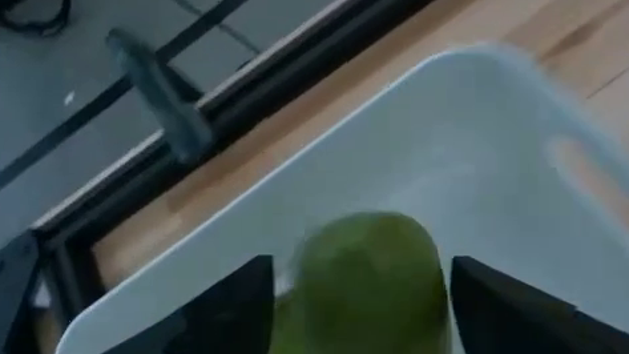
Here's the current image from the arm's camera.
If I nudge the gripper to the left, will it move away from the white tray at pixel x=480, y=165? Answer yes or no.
yes
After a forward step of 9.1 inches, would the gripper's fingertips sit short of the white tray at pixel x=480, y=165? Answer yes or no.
no
